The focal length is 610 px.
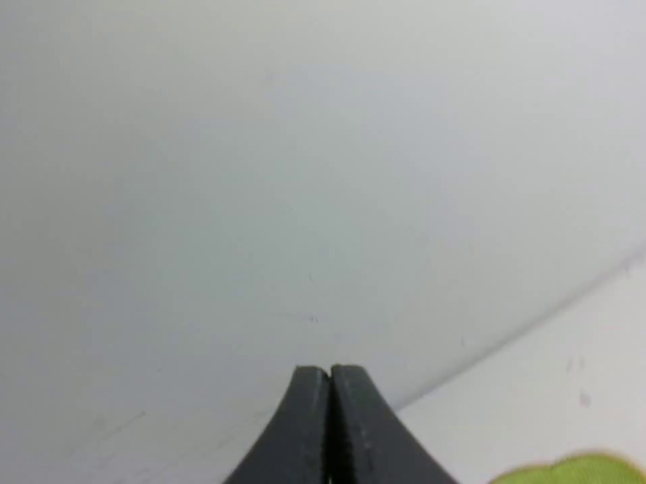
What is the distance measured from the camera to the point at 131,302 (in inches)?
20.68

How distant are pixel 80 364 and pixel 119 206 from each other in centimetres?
14.4

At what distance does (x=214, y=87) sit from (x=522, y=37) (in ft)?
0.924

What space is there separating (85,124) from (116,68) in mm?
50

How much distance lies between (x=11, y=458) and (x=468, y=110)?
0.512 m

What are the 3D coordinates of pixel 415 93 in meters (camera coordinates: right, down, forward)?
(0.083, -0.133, 0.554)

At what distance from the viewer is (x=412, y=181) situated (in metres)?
0.572

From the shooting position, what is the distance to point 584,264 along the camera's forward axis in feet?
2.043

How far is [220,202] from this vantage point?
0.527 metres

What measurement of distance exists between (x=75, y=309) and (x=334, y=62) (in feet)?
1.000

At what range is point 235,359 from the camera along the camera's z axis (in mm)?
557

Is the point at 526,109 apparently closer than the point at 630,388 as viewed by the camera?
No

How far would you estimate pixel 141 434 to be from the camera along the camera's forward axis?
0.551 metres

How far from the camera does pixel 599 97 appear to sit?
1.943ft

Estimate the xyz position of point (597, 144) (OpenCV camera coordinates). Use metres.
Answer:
(0.266, -0.094, 0.602)

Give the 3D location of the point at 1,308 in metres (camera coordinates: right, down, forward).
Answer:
(-0.265, 0.055, 0.499)

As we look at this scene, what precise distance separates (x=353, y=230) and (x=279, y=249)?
7.2 cm

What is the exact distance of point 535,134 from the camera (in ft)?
1.931

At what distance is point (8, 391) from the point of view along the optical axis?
0.515 metres

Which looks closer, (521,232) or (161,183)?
(161,183)
